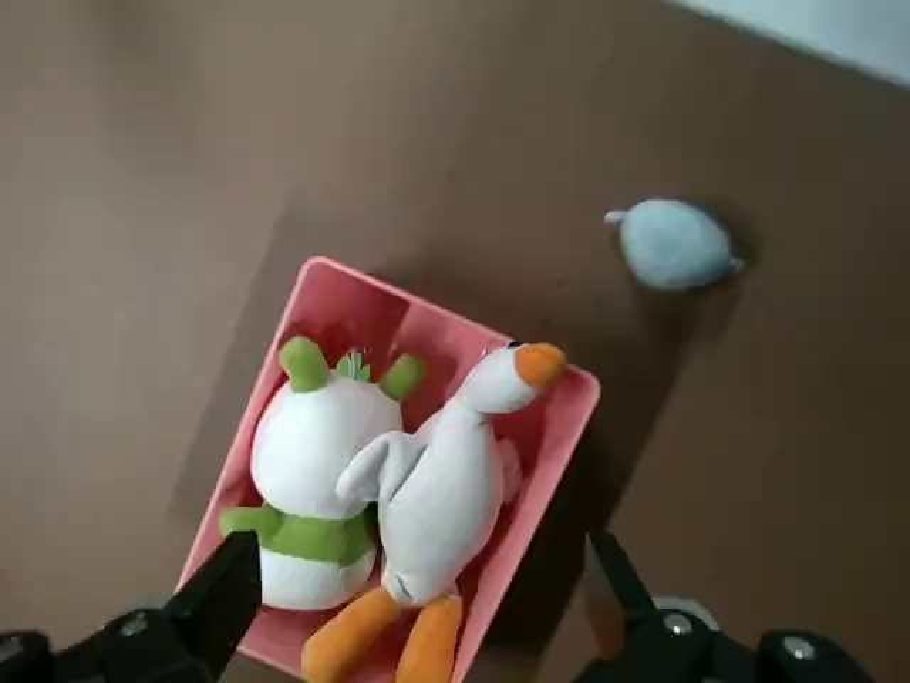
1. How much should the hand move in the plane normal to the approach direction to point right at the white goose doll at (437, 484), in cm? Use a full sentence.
The alignment correction needed for the white goose doll at (437, 484) in the gripper frame is 0.8 centimetres to the left and 8.5 centimetres down.
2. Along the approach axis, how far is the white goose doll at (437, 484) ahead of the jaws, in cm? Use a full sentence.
The remaining forward travel before the fingers are even with the white goose doll at (437, 484) is 26.3 centimetres.
